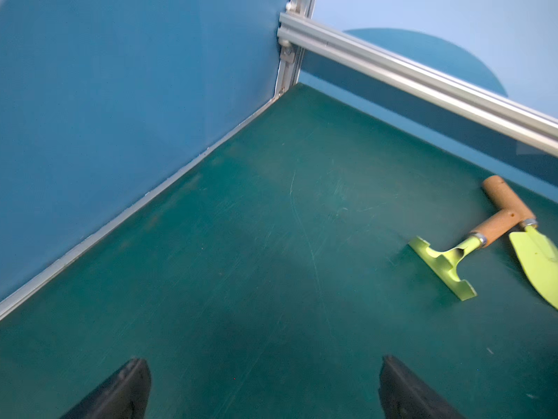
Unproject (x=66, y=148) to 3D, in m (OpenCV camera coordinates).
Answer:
(-0.176, -0.047, 0.186)

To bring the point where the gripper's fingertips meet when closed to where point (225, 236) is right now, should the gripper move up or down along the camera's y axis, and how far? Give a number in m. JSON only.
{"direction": "up", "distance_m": 0.029}

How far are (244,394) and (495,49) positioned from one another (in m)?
0.510

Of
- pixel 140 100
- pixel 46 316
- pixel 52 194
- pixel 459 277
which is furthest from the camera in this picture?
pixel 459 277

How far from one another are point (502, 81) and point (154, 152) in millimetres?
501

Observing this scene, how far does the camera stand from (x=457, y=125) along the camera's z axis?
0.407 meters

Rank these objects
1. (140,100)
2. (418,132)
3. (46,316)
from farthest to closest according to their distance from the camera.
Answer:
1. (418,132)
2. (140,100)
3. (46,316)

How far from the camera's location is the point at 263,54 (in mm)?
392

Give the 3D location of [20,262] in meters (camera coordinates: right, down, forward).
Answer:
(-0.213, 0.040, 0.177)

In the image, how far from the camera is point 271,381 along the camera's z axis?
16.7 centimetres

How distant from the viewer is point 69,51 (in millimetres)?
165

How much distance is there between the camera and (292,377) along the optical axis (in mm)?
171

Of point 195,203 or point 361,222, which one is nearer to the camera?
point 195,203

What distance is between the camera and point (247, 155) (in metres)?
0.313

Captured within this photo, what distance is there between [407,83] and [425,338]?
0.334 m

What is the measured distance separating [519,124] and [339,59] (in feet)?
0.866

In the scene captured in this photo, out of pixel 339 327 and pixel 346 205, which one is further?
pixel 346 205

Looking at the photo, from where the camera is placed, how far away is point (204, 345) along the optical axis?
6.76 inches

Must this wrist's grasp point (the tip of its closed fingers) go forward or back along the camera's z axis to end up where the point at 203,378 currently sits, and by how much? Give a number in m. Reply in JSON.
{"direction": "forward", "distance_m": 0.067}

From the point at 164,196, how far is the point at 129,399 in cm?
20.5

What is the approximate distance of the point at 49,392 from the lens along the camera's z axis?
13.9 cm

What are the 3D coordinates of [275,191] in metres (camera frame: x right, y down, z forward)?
(-0.005, -0.018, 0.281)

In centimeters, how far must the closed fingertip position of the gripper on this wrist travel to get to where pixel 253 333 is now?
10.0

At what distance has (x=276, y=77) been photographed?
0.448m

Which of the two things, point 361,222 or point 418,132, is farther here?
point 418,132

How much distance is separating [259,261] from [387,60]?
0.350 m

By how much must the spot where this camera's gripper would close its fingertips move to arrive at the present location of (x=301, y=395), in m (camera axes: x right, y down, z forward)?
(0.022, 0.071, 0.073)
